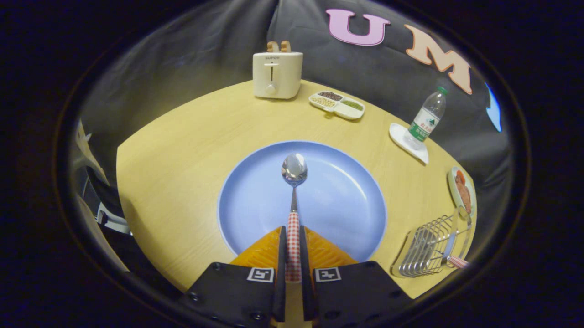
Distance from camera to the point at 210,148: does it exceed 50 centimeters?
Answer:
No
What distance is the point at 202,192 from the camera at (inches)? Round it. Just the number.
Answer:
8
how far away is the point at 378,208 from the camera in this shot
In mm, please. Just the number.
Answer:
168
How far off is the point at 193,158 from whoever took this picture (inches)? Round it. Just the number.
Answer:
9
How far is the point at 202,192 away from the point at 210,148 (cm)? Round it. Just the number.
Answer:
11
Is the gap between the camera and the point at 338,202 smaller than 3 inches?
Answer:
No
